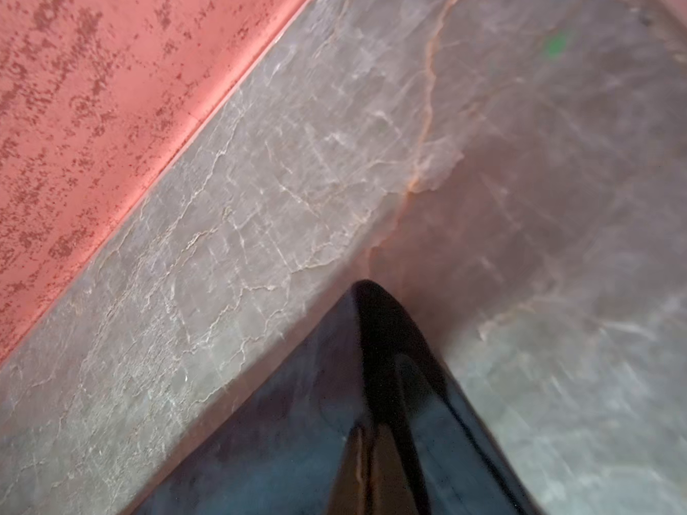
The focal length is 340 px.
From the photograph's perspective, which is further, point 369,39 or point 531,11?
point 369,39

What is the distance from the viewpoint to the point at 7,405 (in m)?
0.431

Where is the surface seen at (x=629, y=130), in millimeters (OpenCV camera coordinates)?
(100, -41, 114)

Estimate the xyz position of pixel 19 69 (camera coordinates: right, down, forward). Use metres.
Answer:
(-0.184, -0.100, 0.206)

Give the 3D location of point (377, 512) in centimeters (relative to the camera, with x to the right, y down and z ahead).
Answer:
(0.7, 4.7, 6.8)

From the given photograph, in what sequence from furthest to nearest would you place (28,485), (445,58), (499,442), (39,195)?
(28,485), (39,195), (445,58), (499,442)

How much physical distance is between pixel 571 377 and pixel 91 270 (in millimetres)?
386

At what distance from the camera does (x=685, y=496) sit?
0.100 meters

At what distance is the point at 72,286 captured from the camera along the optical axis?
0.358 metres

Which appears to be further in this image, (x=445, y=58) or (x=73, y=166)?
(x=73, y=166)

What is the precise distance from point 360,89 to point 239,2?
10.8 centimetres

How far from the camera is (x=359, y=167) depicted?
17.6 centimetres

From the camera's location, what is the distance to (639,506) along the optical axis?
0.106 meters

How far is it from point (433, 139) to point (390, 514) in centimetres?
13.4

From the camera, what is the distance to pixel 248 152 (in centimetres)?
22.4

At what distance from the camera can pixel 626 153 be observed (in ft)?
0.373

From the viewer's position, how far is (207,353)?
0.232 meters

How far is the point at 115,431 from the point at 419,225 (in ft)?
0.964

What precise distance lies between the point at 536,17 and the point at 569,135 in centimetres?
4.9

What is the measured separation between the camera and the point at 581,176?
12.1 cm

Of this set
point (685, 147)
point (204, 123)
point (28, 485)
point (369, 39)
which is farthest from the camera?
point (28, 485)

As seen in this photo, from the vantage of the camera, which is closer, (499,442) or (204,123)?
(499,442)
